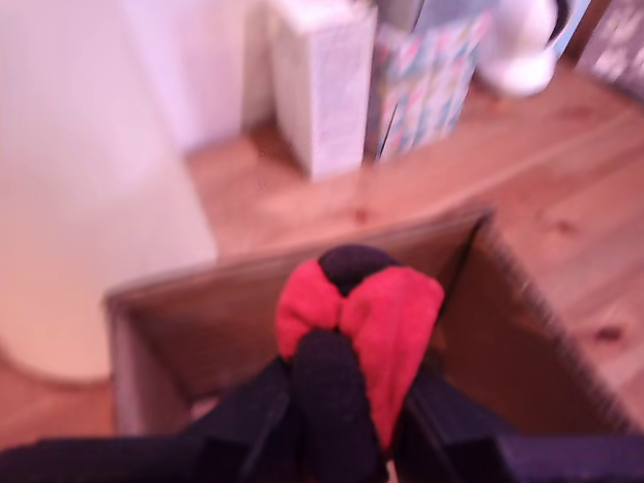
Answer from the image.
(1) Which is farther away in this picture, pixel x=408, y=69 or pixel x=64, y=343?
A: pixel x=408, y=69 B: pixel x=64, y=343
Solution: A: pixel x=408, y=69
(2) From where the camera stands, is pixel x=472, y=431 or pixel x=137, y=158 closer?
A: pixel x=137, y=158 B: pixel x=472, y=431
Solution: B: pixel x=472, y=431
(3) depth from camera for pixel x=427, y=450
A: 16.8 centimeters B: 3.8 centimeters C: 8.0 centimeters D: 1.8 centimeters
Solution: C: 8.0 centimeters
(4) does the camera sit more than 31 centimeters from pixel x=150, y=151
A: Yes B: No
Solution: B: No
